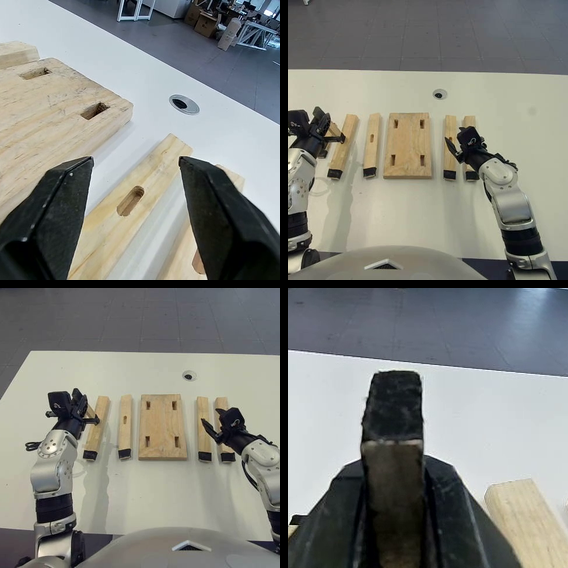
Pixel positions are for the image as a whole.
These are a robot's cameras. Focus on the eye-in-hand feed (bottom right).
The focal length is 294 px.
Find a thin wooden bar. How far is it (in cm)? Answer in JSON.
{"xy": [395, 533], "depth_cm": 7.2}
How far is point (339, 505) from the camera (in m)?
0.07
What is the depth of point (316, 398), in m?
0.32
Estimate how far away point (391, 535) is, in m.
0.07
